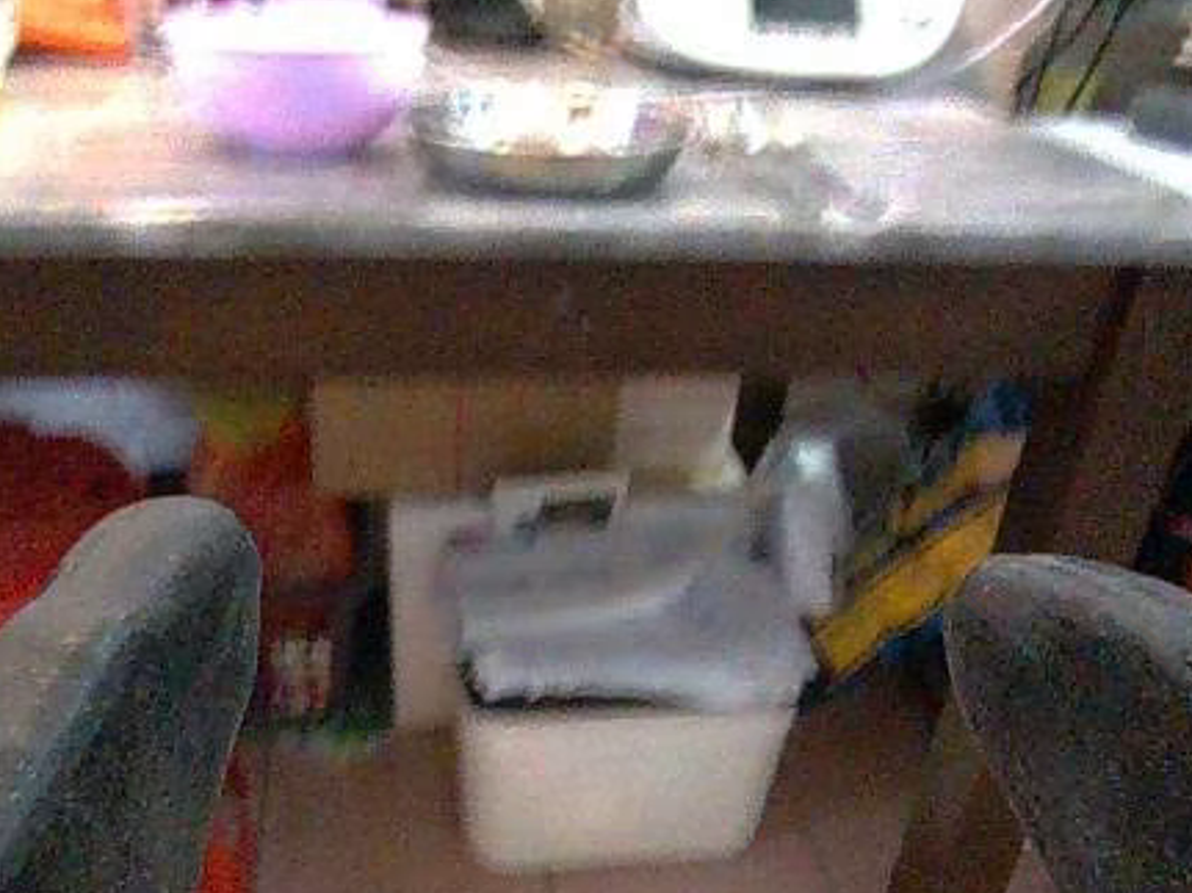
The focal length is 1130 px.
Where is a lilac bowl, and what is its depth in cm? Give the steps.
Location: (272, 106)
Edges: (175, 80), (418, 80)
Size in pixels = 418 - 175 = 243 px
True size ≈ 12.9 cm
Depth = focal length * true size / size in pixels = 1130 * 12.9 / 243 = 60.0 cm
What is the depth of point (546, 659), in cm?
102.6
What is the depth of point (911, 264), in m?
0.597
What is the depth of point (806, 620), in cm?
120.8
